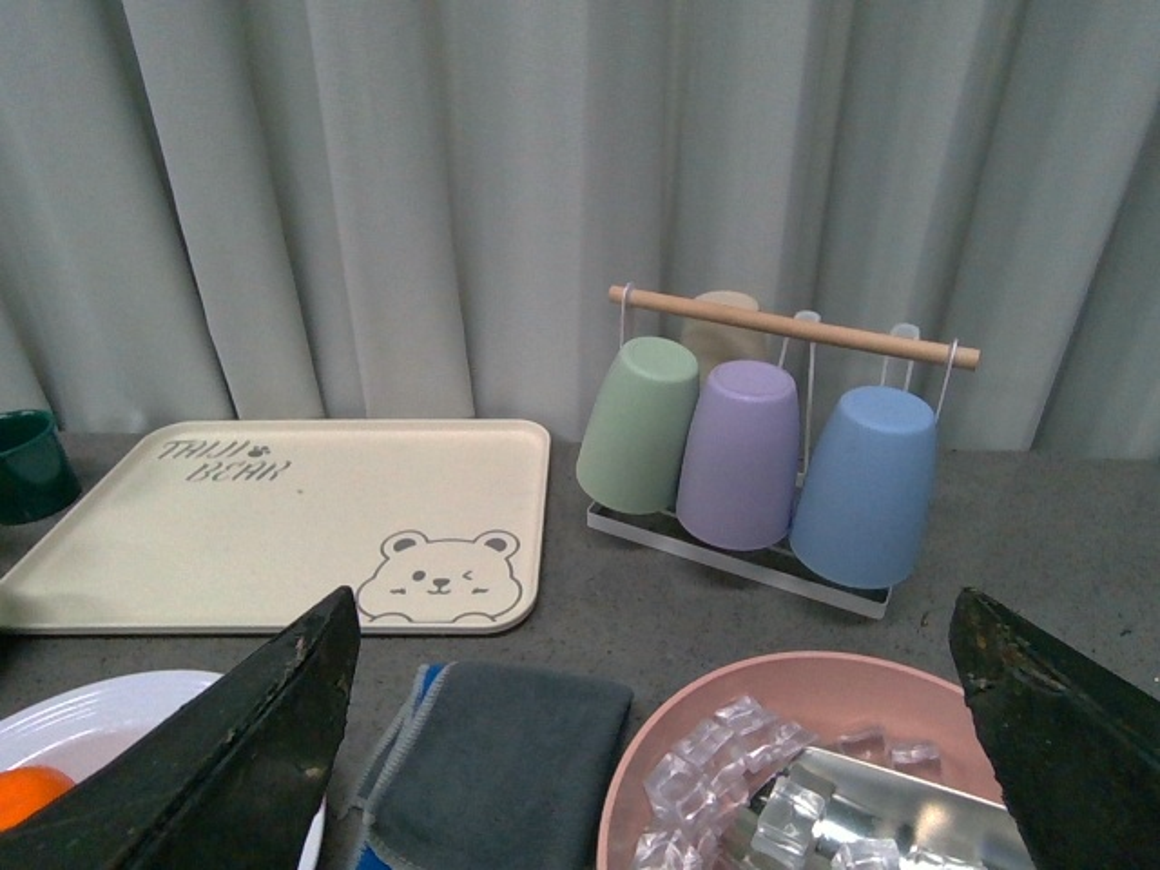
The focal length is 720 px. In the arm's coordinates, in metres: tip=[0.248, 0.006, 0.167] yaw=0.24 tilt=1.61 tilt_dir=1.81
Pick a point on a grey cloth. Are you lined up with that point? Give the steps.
Grey cloth: at (490, 774)
Going straight down, the gripper lands: below the picture
Gap right in the picture ≈ -0.062 m
Gap up in the picture ≈ 0.171 m
Picture right, in the arm's axes = (cos(yaw), sin(yaw)) = (cos(0.24), sin(0.24)) = (0.971, 0.238)
Picture up, in the arm's axes = (-sin(yaw), cos(yaw)) = (-0.238, 0.971)
Move = gap right × picture right + gap up × picture up = -0.062 × (0.971, 0.238) + 0.171 × (-0.238, 0.971) = (-0.101, 0.151) m
New position = tip + move = (0.248, 0.006) + (-0.101, 0.151) = (0.147, 0.157) m
Distance to move = √((-0.101)² + 0.151²) = 0.182 m
Lined up (within 0.02 m)? 0.182 ≥ 0.02, so no
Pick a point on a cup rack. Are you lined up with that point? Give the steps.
Cup rack: at (774, 566)
Going straight down, the gripper lands: below the picture
Gap right in the picture ≈ 0.120 m
Gap up in the picture ≈ 0.331 m
Picture right, in the arm's axes = (cos(yaw), sin(yaw)) = (cos(0.24), sin(0.24)) = (0.971, 0.238)
Picture up, in the arm's axes = (-sin(yaw), cos(yaw)) = (-0.238, 0.971)
Move = gap right × picture right + gap up × picture up = 0.120 × (0.971, 0.238) + 0.331 × (-0.238, 0.971) = (0.038, 0.350) m
New position = tip + move = (0.248, 0.006) + (0.038, 0.350) = (0.286, 0.356) m
Distance to move = √(0.038² + 0.350²) = 0.352 m
Lined up (within 0.02 m)? 0.352 ≥ 0.02, so no
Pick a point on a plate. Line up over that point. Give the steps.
Plate: at (75, 733)
Going straight down, the gripper lands: below the picture
Gap right in the picture ≈ -0.301 m
Gap up in the picture ≈ 0.202 m
Picture right, in the arm's axes = (cos(yaw), sin(yaw)) = (cos(0.24), sin(0.24)) = (0.971, 0.238)
Picture up, in the arm's axes = (-sin(yaw), cos(yaw)) = (-0.238, 0.971)
Move = gap right × picture right + gap up × picture up = -0.301 × (0.971, 0.238) + 0.202 × (-0.238, 0.971) = (-0.340, 0.125) m
New position = tip + move = (0.248, 0.006) + (-0.340, 0.125) = (-0.092, 0.131) m
Distance to move = √((-0.340)² + 0.125²) = 0.362 m
Already lined up (within 0.02 m)? 0.362 ≥ 0.02, so no
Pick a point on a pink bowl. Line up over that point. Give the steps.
Pink bowl: at (831, 693)
Going straight down, the gripper lands: below the picture
Gap right in the picture ≈ 0.103 m
Gap up in the picture ≈ 0.163 m
Picture right, in the arm's axes = (cos(yaw), sin(yaw)) = (cos(0.24), sin(0.24)) = (0.971, 0.238)
Picture up, in the arm's axes = (-sin(yaw), cos(yaw)) = (-0.238, 0.971)
Move = gap right × picture right + gap up × picture up = 0.103 × (0.971, 0.238) + 0.163 × (-0.238, 0.971) = (0.061, 0.183) m
New position = tip + move = (0.248, 0.006) + (0.061, 0.183) = (0.309, 0.189) m
Distance to move = √(0.061² + 0.183²) = 0.193 m
Already lined up (within 0.02 m)? 0.193 ≥ 0.02, so no
